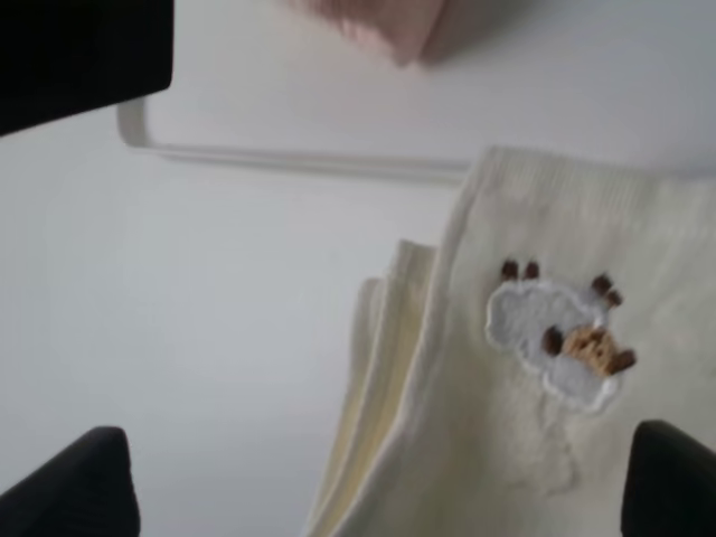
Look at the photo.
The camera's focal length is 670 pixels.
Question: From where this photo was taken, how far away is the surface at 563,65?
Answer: Approximately 22.7 centimeters.

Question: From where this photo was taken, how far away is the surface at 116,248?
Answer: Approximately 42.4 centimeters.

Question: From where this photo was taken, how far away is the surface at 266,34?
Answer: Approximately 34.3 centimeters.

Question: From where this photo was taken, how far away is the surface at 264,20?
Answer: Approximately 34.5 centimeters.

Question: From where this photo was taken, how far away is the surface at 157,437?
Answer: Approximately 36.3 centimeters.

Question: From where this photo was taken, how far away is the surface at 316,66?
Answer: Approximately 31.4 centimeters.

